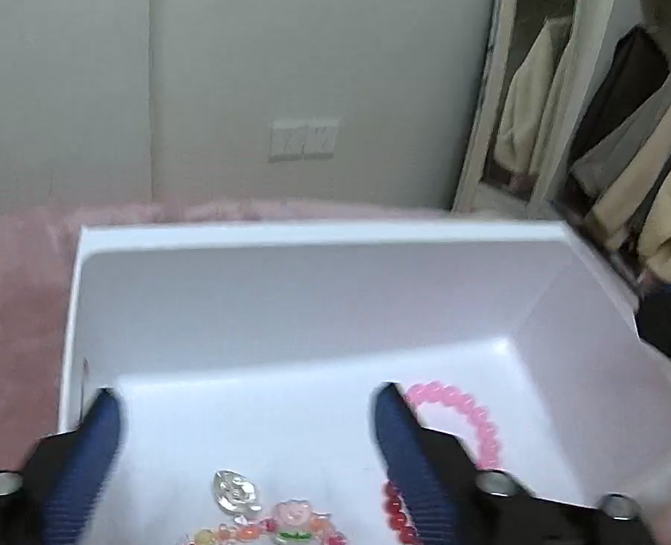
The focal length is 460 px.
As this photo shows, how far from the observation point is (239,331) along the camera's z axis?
0.231m

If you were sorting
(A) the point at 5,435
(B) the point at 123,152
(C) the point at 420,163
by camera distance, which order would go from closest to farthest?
(A) the point at 5,435 < (B) the point at 123,152 < (C) the point at 420,163

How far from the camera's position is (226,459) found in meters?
0.219

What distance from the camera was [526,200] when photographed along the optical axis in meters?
1.641

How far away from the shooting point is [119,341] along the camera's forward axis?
209mm

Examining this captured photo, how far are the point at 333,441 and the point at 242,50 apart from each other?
85.9 cm

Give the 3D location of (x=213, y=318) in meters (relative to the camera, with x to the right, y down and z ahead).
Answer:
(-0.060, 0.023, 0.219)

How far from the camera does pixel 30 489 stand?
0.203 ft

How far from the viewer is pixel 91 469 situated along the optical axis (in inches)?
3.14

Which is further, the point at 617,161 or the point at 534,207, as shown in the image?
the point at 534,207

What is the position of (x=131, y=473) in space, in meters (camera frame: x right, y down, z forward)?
(-0.098, 0.103, 0.197)

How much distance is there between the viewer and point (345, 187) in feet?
4.064

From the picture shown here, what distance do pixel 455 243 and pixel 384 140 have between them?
100.5 centimetres

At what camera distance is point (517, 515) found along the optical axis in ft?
0.226

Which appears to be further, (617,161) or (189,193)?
(617,161)

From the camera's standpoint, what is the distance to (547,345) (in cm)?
29.3

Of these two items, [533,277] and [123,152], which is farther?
[123,152]

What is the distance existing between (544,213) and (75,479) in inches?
69.67

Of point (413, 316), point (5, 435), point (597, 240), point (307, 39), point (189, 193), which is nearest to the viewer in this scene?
point (5, 435)

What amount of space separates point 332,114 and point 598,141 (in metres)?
0.998

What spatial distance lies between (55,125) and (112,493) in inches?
28.83

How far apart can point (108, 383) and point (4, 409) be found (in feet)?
0.209

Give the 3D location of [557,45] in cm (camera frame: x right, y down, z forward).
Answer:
(91.0, -86.2, 148.2)
